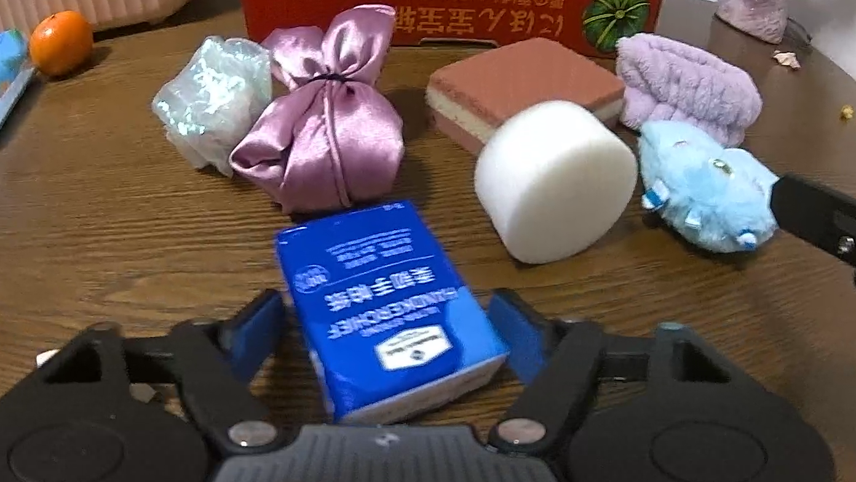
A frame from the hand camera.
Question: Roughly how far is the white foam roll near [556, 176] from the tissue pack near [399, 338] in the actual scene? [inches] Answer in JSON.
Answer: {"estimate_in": 3.0}

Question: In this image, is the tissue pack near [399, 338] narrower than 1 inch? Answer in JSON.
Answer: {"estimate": false}

